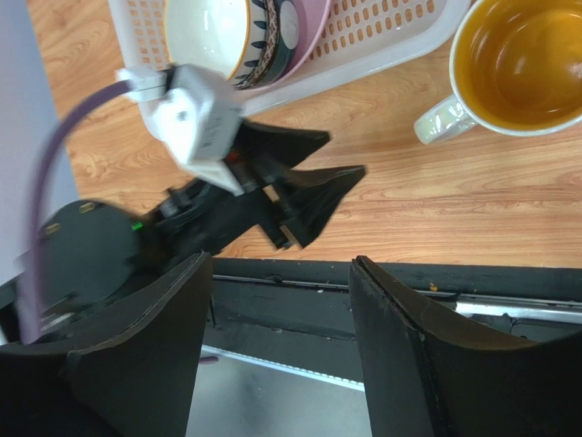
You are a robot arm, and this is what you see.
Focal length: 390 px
[INFO] range to the dark-patterned bowl near (259, 37) from gripper tips (centimetres): 25.1
[INFO] the white bowl near (206, 32) distance (gripper tips) (centimetres): 29.3
[INFO] required lateral move for the white mug near (545, 64): right
[INFO] the white mug near (545, 64) ahead of fingertips along the approach axis (centimetres): 19.3
